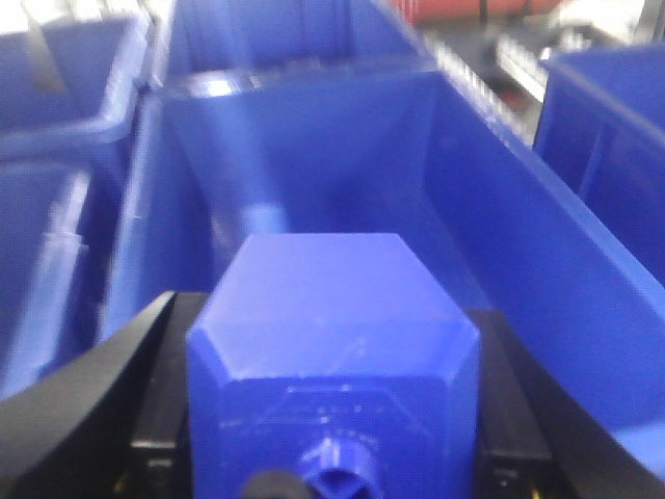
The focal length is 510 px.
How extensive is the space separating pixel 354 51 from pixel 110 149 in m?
0.622

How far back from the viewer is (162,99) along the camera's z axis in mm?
573

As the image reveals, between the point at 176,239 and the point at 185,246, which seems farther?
the point at 185,246

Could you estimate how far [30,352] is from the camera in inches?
12.06

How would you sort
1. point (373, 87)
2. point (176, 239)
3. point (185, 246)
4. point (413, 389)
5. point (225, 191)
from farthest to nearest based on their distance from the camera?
1. point (225, 191)
2. point (373, 87)
3. point (185, 246)
4. point (176, 239)
5. point (413, 389)

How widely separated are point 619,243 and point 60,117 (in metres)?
0.733

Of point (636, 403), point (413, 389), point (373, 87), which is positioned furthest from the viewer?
point (373, 87)

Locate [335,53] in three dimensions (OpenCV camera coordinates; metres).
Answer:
(0.029, -0.356, 1.054)

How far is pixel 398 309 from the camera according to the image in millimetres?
80

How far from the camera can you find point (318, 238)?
111 mm

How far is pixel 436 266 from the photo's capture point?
58.5 cm

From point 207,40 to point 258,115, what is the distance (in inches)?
18.49

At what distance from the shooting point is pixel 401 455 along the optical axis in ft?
0.239

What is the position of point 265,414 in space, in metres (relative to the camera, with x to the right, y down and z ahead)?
(-0.007, 0.025, 0.069)

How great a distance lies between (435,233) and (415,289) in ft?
1.836

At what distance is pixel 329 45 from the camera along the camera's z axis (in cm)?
104.4

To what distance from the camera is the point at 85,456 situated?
0.067m

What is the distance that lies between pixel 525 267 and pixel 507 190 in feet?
0.238

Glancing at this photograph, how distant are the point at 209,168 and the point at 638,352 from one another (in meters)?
0.472

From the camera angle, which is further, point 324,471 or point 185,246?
point 185,246

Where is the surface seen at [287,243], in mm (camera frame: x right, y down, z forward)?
(-7, 4, 109)

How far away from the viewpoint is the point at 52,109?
2.474 ft

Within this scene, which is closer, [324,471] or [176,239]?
[324,471]
